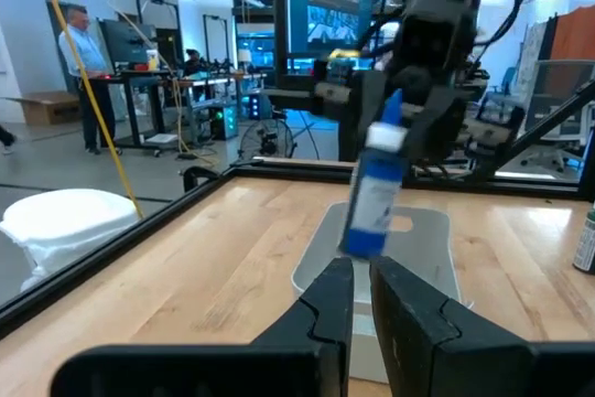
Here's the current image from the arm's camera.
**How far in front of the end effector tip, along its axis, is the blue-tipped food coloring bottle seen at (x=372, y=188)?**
13.9 cm

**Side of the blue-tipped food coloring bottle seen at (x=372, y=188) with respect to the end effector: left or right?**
right

